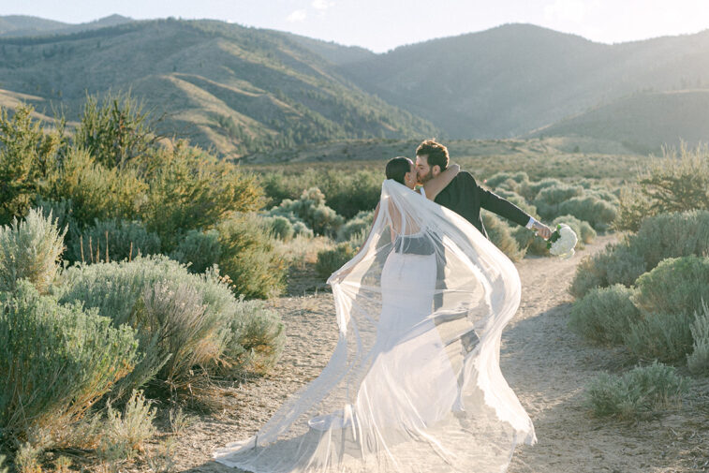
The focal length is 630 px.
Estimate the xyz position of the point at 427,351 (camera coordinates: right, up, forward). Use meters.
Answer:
(0.55, -0.86, 4.72)

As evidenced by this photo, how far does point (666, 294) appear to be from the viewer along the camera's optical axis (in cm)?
700

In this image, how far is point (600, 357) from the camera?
7.09m

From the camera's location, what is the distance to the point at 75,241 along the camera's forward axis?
9.38 m

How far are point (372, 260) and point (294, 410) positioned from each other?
4.36 feet

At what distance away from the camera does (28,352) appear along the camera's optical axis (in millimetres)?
4062

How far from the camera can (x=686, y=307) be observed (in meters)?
6.82

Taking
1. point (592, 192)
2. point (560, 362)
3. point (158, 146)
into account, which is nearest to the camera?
point (560, 362)

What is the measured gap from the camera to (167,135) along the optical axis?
1326 cm

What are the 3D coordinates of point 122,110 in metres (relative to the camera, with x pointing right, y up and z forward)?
(-4.71, 2.55, 12.67)

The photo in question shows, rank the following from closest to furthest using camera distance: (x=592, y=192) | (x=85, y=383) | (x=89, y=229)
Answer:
(x=85, y=383), (x=89, y=229), (x=592, y=192)

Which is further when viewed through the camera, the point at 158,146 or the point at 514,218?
the point at 158,146

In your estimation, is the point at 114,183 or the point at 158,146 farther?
the point at 158,146

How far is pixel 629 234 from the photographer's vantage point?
36.2ft

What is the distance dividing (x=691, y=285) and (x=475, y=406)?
11.9 ft

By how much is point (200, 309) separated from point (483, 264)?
2555 millimetres

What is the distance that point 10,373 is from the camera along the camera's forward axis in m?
3.98

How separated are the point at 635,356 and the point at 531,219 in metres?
2.50

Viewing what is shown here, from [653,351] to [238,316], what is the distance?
4322 mm

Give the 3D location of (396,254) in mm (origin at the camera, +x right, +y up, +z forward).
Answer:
(333, -138, 4943)

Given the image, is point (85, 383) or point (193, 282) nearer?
point (85, 383)

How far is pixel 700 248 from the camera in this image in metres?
9.24

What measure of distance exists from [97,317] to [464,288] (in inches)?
106
